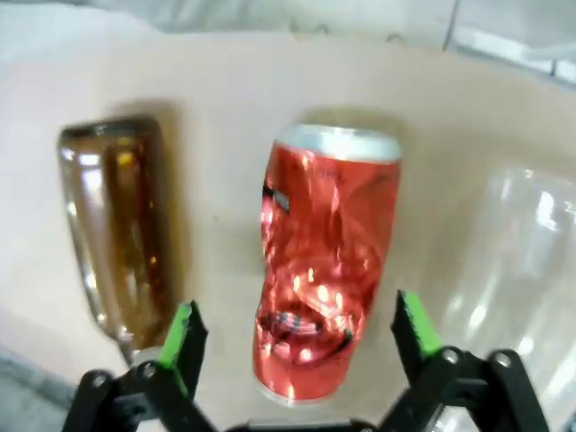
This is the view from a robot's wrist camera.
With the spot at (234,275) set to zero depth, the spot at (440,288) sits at -4 cm.
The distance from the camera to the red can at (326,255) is 14 cm.
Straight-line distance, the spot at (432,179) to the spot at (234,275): 12 cm.
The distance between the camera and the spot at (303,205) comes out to 14 cm.
